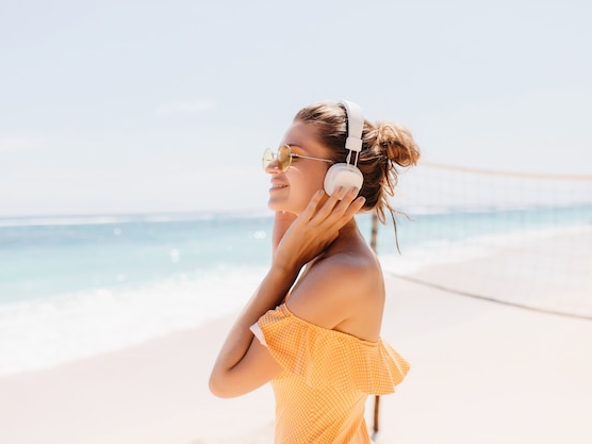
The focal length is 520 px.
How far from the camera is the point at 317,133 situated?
151cm

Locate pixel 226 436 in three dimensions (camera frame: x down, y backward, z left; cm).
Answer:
(154, -373, 50)

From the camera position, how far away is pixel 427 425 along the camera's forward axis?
3.77 metres

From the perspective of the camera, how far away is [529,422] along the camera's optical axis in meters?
3.76

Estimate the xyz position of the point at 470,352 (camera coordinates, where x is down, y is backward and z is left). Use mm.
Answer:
(1364, -5388, -1814)

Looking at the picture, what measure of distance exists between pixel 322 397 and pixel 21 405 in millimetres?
4058

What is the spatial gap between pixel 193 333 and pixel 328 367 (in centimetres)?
548

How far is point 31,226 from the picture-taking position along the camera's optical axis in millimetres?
39396

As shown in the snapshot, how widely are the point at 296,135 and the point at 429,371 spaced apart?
3926mm

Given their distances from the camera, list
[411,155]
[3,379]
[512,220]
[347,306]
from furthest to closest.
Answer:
[512,220]
[3,379]
[411,155]
[347,306]

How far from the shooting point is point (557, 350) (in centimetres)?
528

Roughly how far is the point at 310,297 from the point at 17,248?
2477 centimetres

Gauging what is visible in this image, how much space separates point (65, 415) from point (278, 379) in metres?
3.54

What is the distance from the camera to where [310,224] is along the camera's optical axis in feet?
4.46

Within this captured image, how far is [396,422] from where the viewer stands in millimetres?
3821

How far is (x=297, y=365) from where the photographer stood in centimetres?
129

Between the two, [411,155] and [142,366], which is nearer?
[411,155]

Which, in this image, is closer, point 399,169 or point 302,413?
point 302,413

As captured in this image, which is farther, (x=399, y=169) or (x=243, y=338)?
(x=399, y=169)

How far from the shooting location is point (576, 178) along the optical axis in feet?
16.2

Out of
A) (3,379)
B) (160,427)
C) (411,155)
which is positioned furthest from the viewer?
(3,379)

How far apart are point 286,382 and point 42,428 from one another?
350cm

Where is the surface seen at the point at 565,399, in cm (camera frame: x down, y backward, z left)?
(141, -410, -214)
